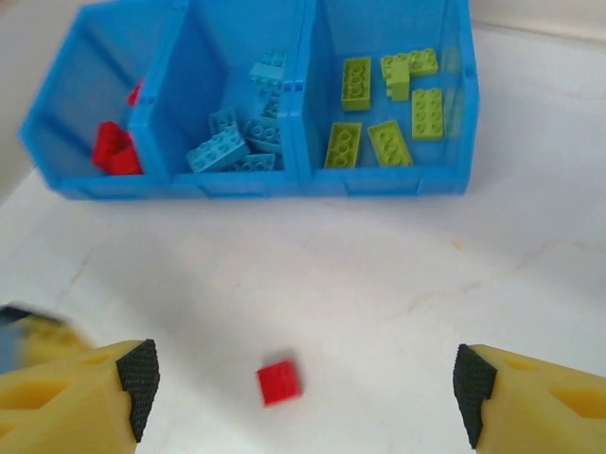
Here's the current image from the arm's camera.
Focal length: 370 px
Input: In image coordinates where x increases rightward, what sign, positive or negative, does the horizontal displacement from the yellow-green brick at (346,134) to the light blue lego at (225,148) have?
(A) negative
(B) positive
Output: A
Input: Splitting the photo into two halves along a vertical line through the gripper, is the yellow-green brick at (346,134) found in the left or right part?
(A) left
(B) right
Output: B
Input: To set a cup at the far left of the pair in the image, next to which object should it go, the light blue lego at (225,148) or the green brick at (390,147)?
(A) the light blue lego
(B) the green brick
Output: A
